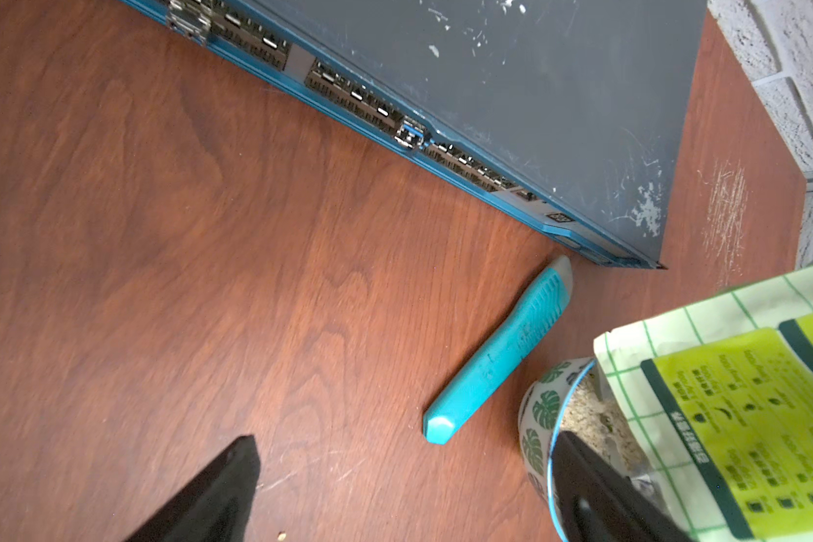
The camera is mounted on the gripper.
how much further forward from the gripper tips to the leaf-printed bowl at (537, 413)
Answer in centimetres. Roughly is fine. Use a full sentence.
Projected onto the approach axis, the distance from the fingertips to the leaf-printed bowl at (537, 413) comes to 8 centimetres.

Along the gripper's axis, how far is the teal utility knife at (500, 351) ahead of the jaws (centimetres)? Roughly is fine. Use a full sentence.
The gripper's remaining advance to be level with the teal utility knife at (500, 351) is 11 centimetres.

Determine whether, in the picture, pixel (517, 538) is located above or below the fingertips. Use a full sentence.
In the picture, pixel (517, 538) is below the fingertips.

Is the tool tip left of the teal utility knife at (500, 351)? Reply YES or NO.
YES.

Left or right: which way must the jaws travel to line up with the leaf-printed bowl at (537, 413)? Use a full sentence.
Aligning the TCP with the leaf-printed bowl at (537, 413) requires a shift to the right.

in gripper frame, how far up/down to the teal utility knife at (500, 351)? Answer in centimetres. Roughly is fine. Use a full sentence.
The gripper's vertical error to the teal utility knife at (500, 351), expressed in its own frame, is 6 centimetres down.

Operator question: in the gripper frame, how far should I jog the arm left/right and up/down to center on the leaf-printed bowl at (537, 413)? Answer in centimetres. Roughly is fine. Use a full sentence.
The sideways and vertical offset from the gripper's axis to the leaf-printed bowl at (537, 413) is 8 centimetres right and 9 centimetres down.

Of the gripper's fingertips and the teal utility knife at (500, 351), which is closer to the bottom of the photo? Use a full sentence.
The gripper's fingertips are nearer the bottom of the photo than the teal utility knife at (500, 351).

